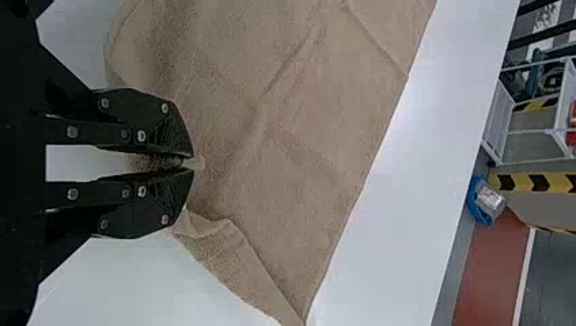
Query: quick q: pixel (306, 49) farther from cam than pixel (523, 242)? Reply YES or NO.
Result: NO.
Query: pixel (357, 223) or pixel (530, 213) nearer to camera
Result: Pixel (357, 223).
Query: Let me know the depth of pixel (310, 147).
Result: 0.36 m.
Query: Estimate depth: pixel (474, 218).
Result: 2.05 m.
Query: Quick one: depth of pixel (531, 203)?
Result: 2.10 m.
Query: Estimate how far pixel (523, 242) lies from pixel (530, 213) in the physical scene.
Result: 0.35 m.
